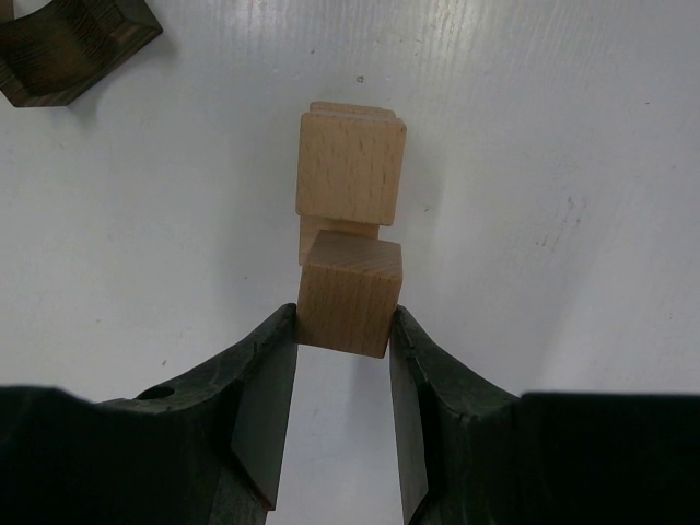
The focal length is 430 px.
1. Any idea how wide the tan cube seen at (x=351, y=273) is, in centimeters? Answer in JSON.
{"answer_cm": 3.0}
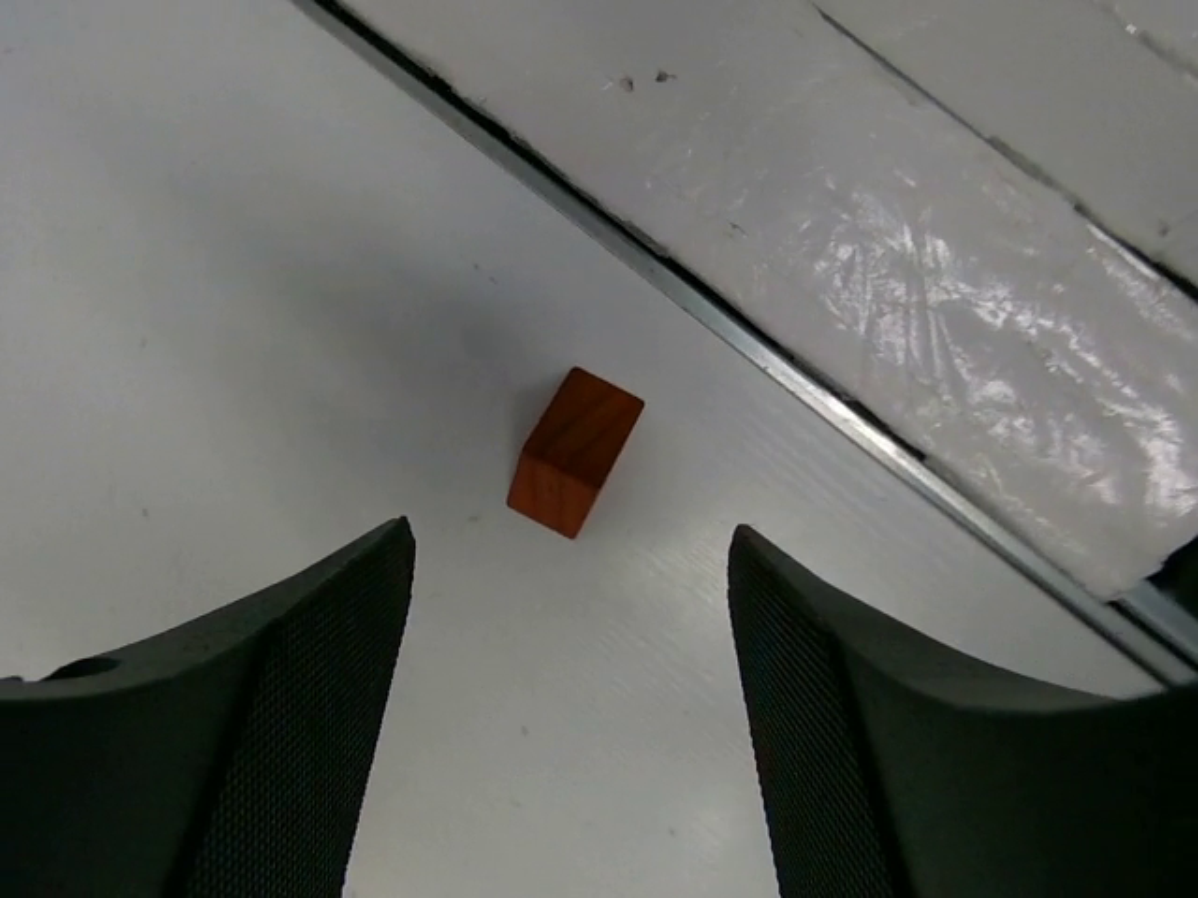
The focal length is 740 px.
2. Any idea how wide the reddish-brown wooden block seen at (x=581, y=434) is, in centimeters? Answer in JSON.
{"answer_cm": 2.9}
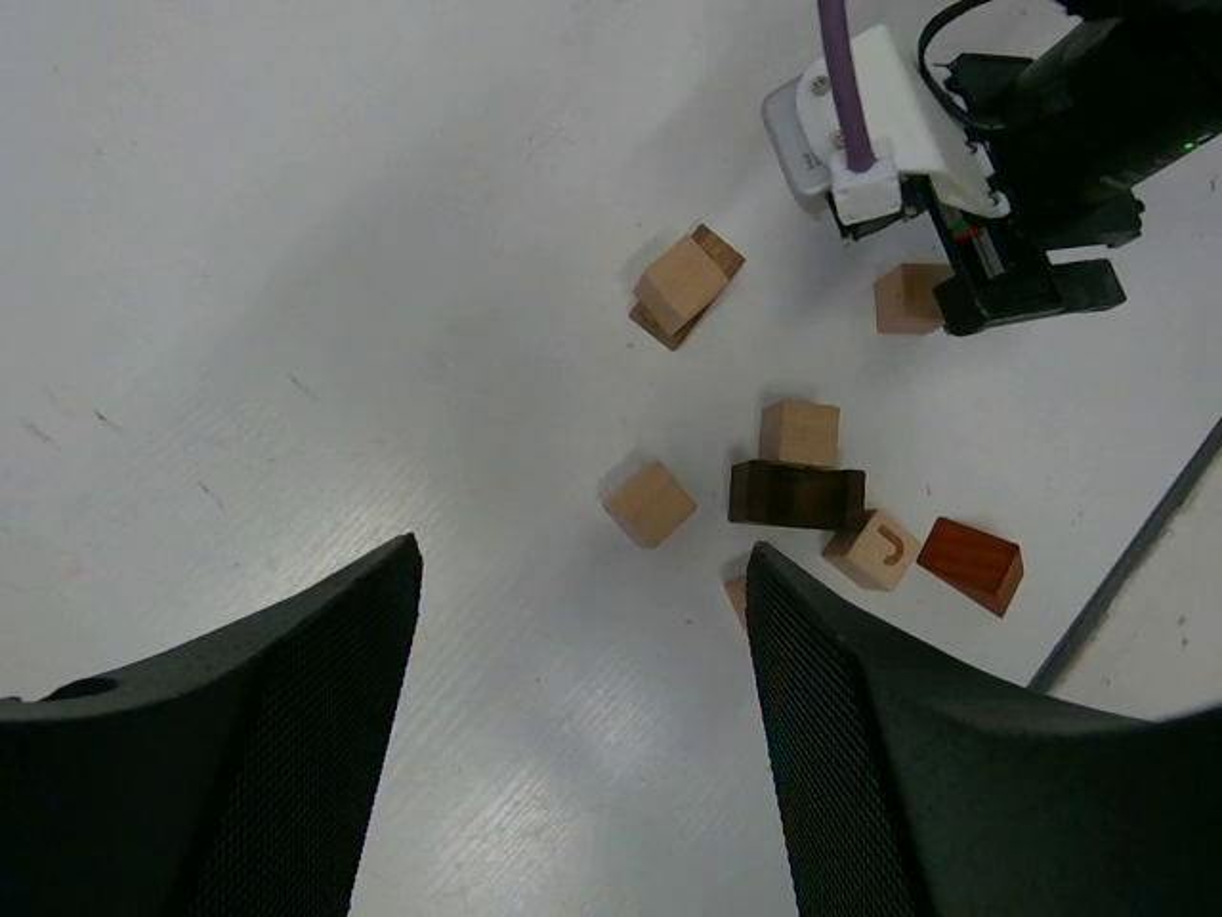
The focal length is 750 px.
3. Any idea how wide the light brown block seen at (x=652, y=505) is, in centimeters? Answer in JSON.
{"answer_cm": 3.3}
